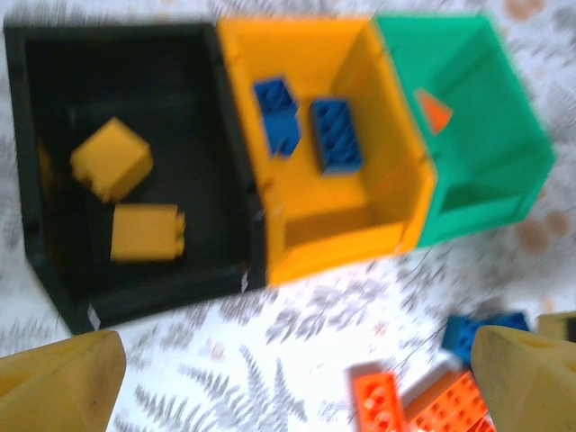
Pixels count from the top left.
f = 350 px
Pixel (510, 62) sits 29.4 centimetres from the camera.
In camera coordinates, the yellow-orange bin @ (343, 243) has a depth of 24.6 centimetres.
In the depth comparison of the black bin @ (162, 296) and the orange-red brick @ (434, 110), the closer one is the black bin.
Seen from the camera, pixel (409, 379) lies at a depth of 27.6 centimetres.
